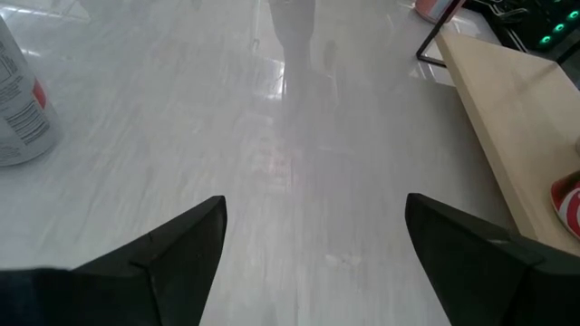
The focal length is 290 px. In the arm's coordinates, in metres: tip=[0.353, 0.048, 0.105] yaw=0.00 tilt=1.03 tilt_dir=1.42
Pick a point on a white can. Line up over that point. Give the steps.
White can: at (19, 100)
Where the gripper would land: (265, 288)
Error right in the picture: about -0.155 m
Error up in the picture: about 0.076 m
Picture right, in the arm's axes = (cos(yaw), sin(yaw)) = (cos(0.00), sin(0.00)) = (1.000, 0.000)
Picture up, in the arm's axes = (-sin(yaw), cos(yaw)) = (0.000, 1.000)
Move = error right * picture right + error up * picture up = -0.155 * (1.000, 0.000) + 0.076 * (0.000, 1.000) = (-0.155, 0.076) m
New position = tip + move = (0.353, 0.048) + (-0.155, 0.076) = (0.198, 0.124) m
Distance to move = sqrt((-0.155)^2 + 0.076^2) = 0.173 m
Lined up already (within 0.02 m)? 0.173 >= 0.02, so no
